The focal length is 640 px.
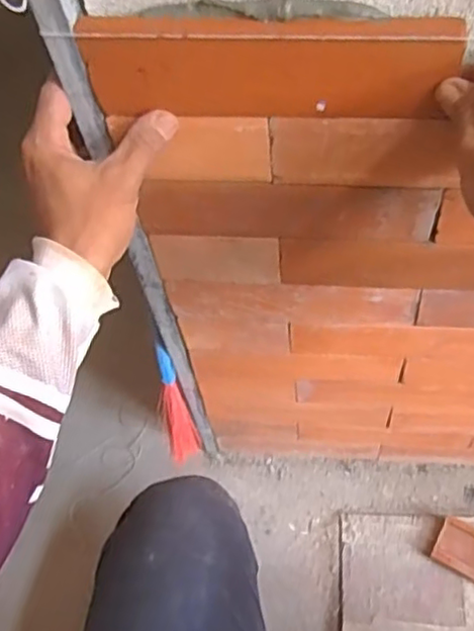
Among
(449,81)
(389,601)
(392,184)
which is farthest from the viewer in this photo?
(389,601)

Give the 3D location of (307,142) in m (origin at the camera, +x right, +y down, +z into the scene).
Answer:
(0.050, -0.117, 0.438)

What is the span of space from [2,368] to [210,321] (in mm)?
281

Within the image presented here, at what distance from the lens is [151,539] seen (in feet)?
2.113

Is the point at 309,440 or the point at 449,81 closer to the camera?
the point at 449,81

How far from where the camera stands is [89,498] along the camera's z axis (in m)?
0.940

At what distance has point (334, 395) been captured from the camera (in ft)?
2.521

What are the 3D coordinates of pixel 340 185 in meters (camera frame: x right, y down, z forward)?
(0.079, -0.096, 0.476)

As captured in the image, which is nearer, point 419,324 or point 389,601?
point 419,324

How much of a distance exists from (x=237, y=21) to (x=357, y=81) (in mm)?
80

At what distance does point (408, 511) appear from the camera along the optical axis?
0.878 m

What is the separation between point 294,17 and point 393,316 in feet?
1.016

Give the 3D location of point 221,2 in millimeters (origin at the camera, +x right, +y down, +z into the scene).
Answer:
(-7, -183, 383)

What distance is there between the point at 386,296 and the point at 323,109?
8.55 inches

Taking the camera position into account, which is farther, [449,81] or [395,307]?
[395,307]

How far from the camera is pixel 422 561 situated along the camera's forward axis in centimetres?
83.2

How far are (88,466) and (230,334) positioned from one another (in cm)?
41.2

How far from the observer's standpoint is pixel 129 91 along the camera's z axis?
423 mm

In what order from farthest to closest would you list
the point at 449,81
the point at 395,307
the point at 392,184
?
the point at 395,307, the point at 392,184, the point at 449,81

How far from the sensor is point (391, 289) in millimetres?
571

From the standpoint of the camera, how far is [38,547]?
90.2 centimetres

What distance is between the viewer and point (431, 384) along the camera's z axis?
70.8 centimetres

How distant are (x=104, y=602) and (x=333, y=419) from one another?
1.143 feet
